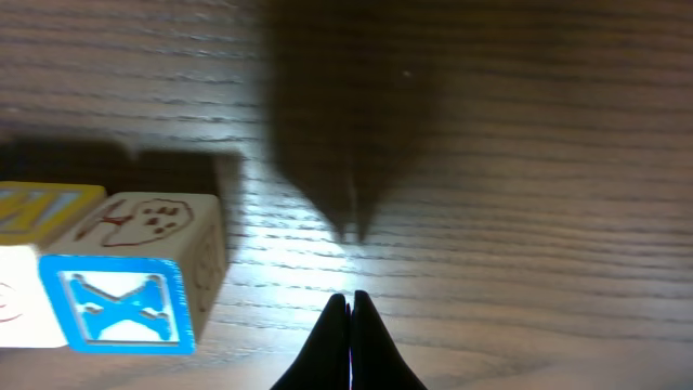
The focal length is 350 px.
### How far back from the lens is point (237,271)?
112 mm

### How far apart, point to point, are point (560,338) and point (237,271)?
119 mm

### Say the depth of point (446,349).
130 mm

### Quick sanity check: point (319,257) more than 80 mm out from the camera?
yes

